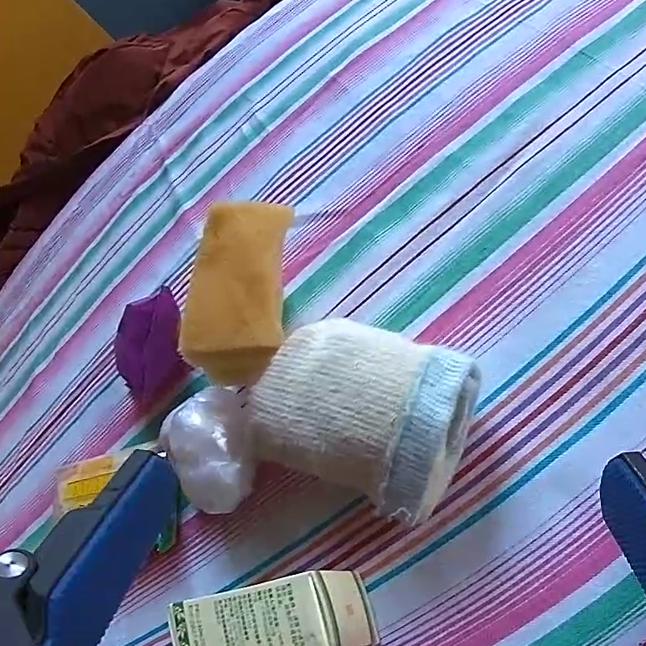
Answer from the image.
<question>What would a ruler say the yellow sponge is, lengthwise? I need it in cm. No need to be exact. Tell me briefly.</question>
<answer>7 centimeters or so.</answer>
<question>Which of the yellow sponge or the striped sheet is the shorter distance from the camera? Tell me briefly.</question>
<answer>The yellow sponge is nearer.</answer>
